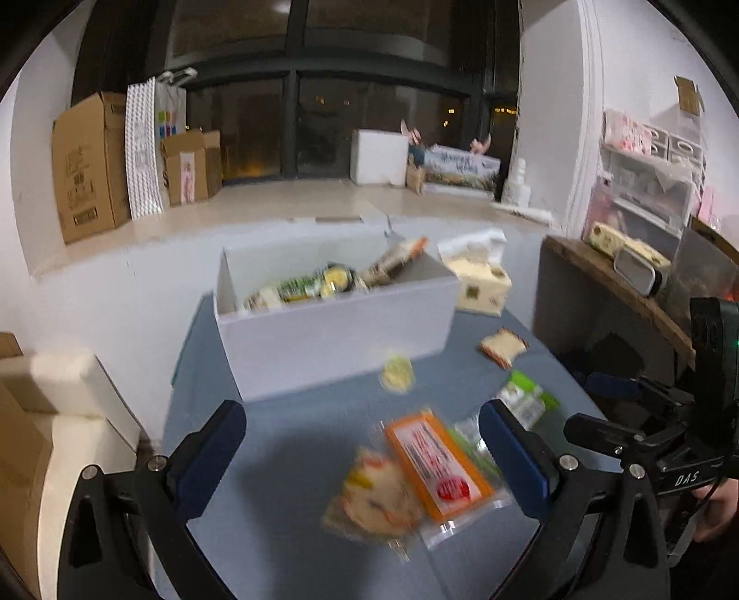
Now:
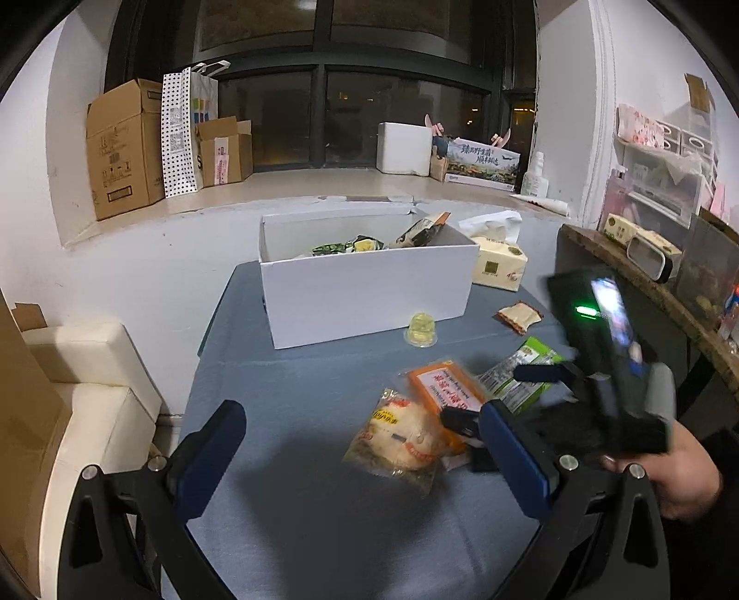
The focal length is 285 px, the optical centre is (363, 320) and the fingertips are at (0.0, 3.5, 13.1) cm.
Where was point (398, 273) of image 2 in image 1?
[371, 317]
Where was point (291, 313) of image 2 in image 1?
[256, 366]
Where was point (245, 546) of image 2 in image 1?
out of view
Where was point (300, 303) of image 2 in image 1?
[265, 358]
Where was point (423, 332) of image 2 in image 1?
[399, 374]
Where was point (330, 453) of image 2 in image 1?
[306, 519]
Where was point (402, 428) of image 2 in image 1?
[378, 492]
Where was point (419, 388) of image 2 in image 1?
[396, 446]
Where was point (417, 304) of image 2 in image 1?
[393, 344]
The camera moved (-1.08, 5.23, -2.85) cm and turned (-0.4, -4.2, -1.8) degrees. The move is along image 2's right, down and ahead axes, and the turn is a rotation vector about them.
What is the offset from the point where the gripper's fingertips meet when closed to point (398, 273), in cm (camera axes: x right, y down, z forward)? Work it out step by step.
Same point in image 1: (371, 317)
Lens distortion: small
Corrected for the turn = (371, 317) rotated by (0.4, 4.2, 1.8) degrees = (392, 316)
Disparity in y = 316 - 273 = 43 px
Pixels from centre = 316 - 320 = -4 px
Depth = (focal length * move down - pixels from centre * move ahead) / disparity = (285 * 5.23 - (-4) * (-2.85)) / 43 = (1490.55 - 11.4) / 43 = 1479.15 / 43 = 34.4 cm
Right of the camera = (x - centre x) * depth / focal length = (398 - 363) * 34.4 / 285 = 4.2 cm
Down from the camera = (y - centre y) * depth / focal length = (273 - 320) * 34.4 / 285 = -5.7 cm
From the fingertips = (right, down, depth) - fingertips = (4.2, -5.7, 34.4) - (0.0, 3.5, 13.1) = (4.2, -9.2, 21.3) cm
Between the fingers? no
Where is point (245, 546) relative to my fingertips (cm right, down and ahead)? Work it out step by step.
Same point in image 1: out of view, so can't triangulate
Depth by eye ≈ 15.7 cm
Right of the camera ≈ -9.4 cm
Down from the camera ≈ 17.9 cm
From the fingertips = (right, down, depth) - fingertips = (-9.4, 17.9, 15.7) - (0.0, 3.5, 13.1) = (-9.4, 14.4, 2.6) cm
Between the fingers? no
